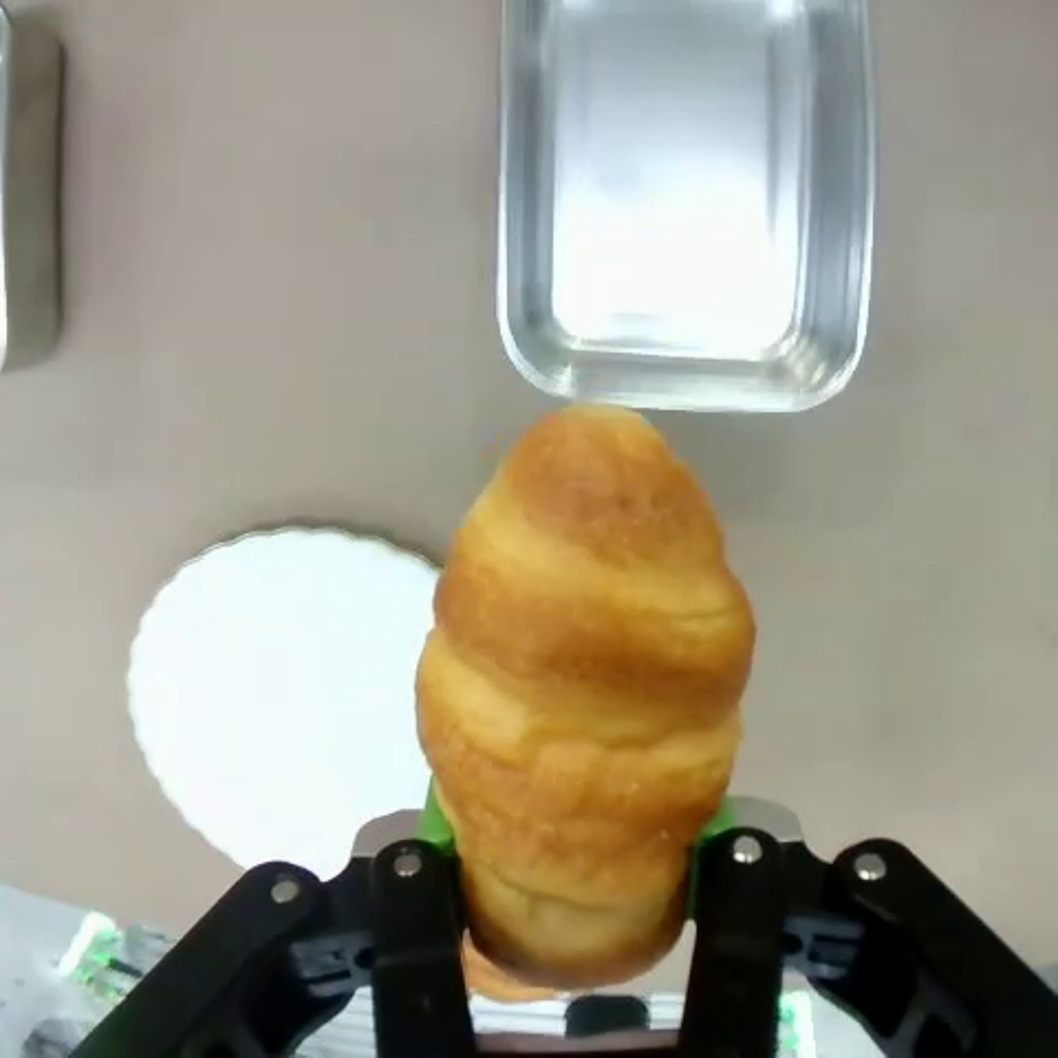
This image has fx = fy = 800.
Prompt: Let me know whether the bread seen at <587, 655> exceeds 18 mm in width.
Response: yes

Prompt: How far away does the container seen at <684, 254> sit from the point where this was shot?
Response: approximately 298 mm

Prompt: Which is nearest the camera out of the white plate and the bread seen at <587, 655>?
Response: the bread

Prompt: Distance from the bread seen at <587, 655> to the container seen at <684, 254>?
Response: approximately 246 mm

